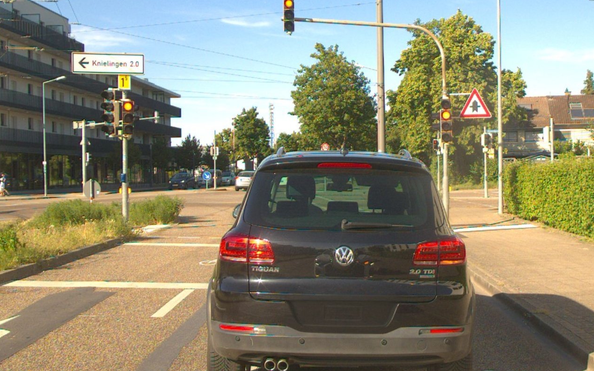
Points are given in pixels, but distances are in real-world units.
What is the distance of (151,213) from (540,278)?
562 inches

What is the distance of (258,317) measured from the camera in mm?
4712

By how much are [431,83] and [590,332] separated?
43.5 metres

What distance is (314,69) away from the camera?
2710 inches

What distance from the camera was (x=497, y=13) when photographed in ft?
76.0

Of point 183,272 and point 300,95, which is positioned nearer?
point 183,272

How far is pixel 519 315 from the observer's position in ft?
27.1

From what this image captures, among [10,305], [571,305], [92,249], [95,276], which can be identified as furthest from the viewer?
[92,249]

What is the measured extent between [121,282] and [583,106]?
69.6 meters

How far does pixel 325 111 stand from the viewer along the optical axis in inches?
2622

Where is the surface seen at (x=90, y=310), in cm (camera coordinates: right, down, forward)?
(-225, 130, 853)

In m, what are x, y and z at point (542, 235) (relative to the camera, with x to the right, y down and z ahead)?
(5.43, 1.05, 16.38)

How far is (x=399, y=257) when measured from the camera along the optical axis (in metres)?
4.62

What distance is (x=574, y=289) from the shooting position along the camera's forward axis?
29.2ft

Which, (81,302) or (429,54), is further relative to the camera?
(429,54)

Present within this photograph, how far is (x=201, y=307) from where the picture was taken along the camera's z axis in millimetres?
8692

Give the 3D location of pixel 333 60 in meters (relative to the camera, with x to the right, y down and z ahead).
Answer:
(3.23, -10.43, 65.98)

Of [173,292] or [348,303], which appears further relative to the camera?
[173,292]

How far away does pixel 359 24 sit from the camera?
19.5 metres

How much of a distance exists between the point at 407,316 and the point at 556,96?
75.5 metres

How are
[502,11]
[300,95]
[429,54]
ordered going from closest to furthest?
[502,11]
[429,54]
[300,95]

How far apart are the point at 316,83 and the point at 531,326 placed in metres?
60.1

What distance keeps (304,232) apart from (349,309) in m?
0.54
